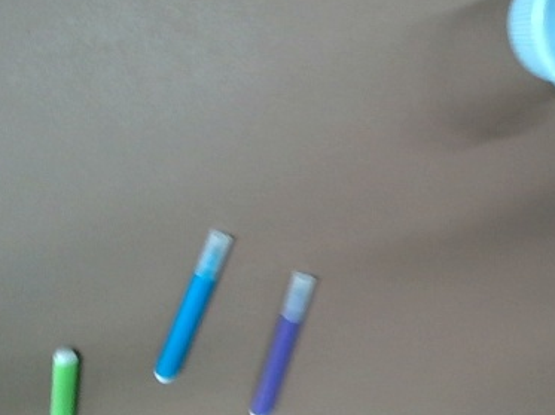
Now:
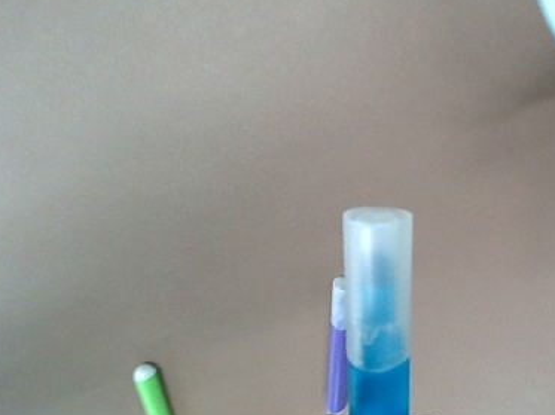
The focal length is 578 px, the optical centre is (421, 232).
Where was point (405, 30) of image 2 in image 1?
[406, 66]
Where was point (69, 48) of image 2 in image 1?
[119, 24]
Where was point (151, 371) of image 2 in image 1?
[71, 355]
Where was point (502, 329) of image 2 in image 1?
[433, 339]
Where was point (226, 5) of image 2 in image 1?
[271, 18]
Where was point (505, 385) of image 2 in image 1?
[426, 400]
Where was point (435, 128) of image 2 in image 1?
[413, 147]
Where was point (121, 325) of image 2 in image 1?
[60, 300]
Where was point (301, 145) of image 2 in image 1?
[299, 143]
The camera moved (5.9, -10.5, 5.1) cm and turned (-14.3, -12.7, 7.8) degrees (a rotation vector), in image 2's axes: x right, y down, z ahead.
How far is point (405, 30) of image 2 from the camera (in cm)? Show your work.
In image 1: (406, 66)
Lens distortion: small
Without the rotation = (406, 66) rotated by (14.3, 12.7, -7.8) degrees = (505, -115)
Parallax in y = -115 - 30 = -145 px
Pixels from centre = -115 - 232 = -347 px
Depth = (focal length * move down - pixels from centre * move ahead) / parallax = (578 * (-10.5) - (-347) * 5.1) / (-145) = (-6069 - (-1769.7)) / (-145) = -4299.3 / (-145) = 29.7 cm
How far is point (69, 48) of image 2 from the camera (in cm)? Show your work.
In image 1: (119, 24)
Lens distortion: small
Without the rotation = (119, 24) rotated by (14.3, 12.7, -7.8) degrees = (208, -91)
Parallax in x = 208 - 69 = 139 px
Pixels from centre = 208 - 421 = -213 px
Depth = (focal length * move right - pixels from centre * move ahead) / parallax = (578 * 5.9 - (-213) * 5.1) / 139 = (3410.2 - (-1086.3)) / 139 = 4496.5 / 139 = 32.3 cm
